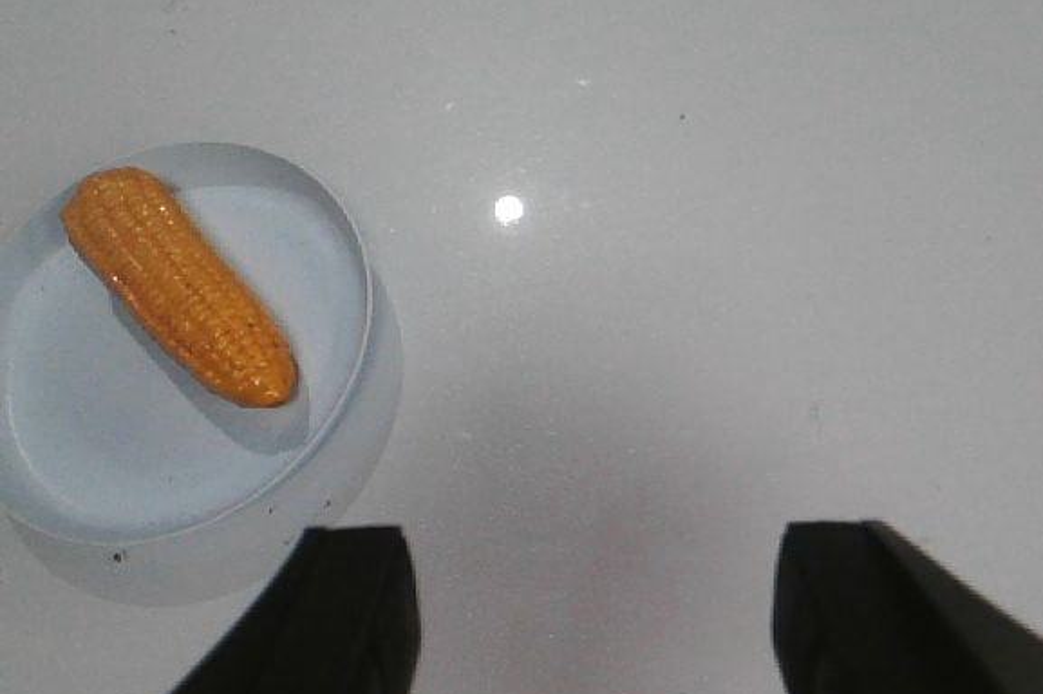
longest extent of the corn - 13 cm.
object width the corn - 4 cm.
